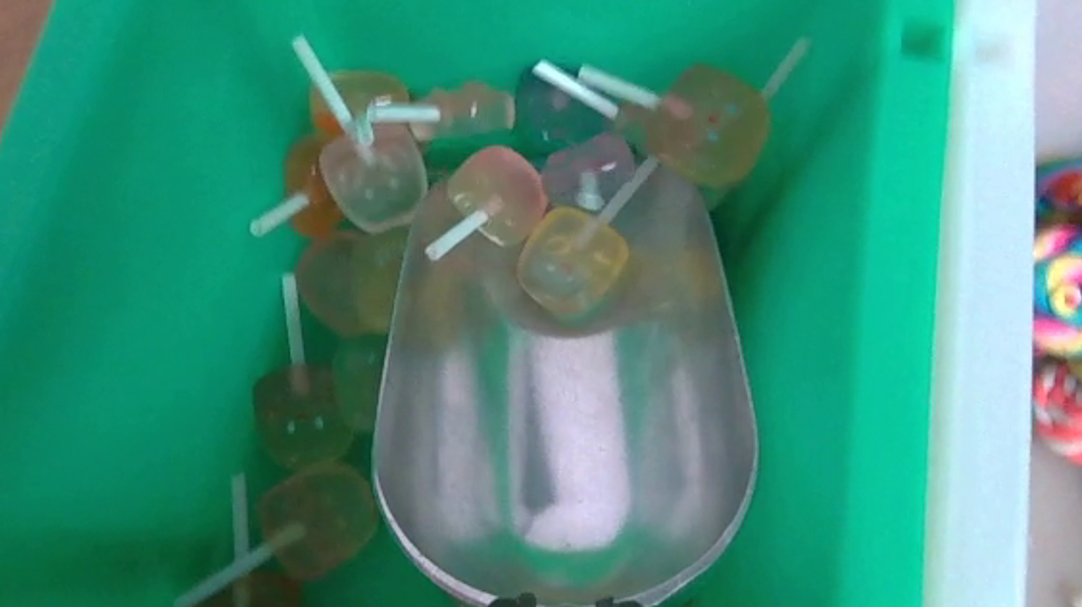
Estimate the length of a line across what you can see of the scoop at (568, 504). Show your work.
Real size ≈ 5.4 cm
Edges: (387, 520), (753, 488)
Size in the image = √((753 - 387)² + (520 - 488)²) = 367 px
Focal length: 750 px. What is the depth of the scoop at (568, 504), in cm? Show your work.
Depth = focal length · real size / size in the image = 750 · 5.4 / 367 = 11.0 cm
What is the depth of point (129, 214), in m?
0.12
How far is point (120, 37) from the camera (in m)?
0.11
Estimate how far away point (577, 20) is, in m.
0.15
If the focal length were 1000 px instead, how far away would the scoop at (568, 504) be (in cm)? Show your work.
Depth = focal length · real size / size in the image = 1000 · 5.4 / 367 = 14.7 cm
